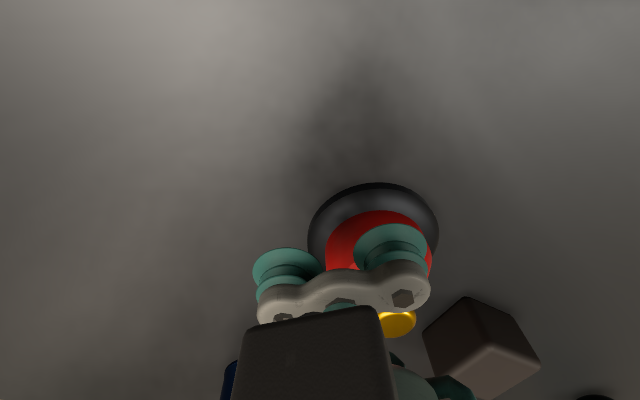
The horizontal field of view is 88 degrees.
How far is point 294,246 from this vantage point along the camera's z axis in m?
0.241

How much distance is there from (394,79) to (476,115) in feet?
0.178

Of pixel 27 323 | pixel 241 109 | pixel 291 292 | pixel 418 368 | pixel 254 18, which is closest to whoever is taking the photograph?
pixel 291 292

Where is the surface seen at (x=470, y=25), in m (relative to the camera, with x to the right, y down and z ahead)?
(0.075, -0.087, 0.166)

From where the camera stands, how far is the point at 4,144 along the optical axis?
7.55 inches

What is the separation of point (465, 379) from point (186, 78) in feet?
0.927

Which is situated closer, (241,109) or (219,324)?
(241,109)

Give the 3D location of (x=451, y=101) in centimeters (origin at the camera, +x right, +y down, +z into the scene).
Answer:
(7.4, -5.5, 18.6)

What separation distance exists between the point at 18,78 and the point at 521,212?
311mm

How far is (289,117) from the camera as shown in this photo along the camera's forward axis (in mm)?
188

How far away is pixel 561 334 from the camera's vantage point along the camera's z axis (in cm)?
31.0

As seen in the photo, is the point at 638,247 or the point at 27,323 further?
the point at 27,323

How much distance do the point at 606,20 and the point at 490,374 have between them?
238mm

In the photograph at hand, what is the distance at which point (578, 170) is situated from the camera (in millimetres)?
214

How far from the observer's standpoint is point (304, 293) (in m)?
0.131

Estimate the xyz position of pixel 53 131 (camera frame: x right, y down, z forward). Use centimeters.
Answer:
(-15.2, -3.9, 18.8)

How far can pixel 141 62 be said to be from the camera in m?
0.170

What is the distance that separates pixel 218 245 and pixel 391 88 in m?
0.157

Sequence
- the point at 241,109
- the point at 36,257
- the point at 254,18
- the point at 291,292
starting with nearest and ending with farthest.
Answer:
the point at 291,292, the point at 254,18, the point at 241,109, the point at 36,257

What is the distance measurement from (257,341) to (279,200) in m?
0.150

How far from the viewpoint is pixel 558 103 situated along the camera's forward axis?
189mm

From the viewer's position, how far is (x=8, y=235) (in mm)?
227

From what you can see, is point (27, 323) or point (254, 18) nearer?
point (254, 18)
